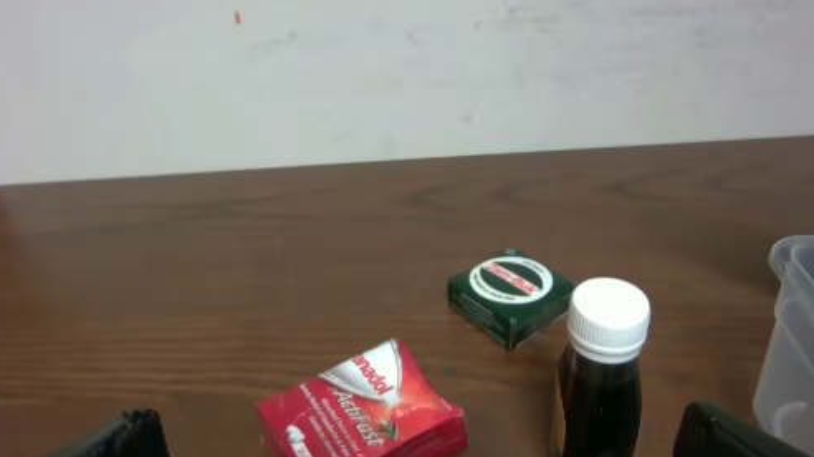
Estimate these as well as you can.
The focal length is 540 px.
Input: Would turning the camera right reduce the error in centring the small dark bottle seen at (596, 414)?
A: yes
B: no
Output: A
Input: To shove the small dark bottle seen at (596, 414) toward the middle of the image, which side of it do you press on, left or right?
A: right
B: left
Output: A
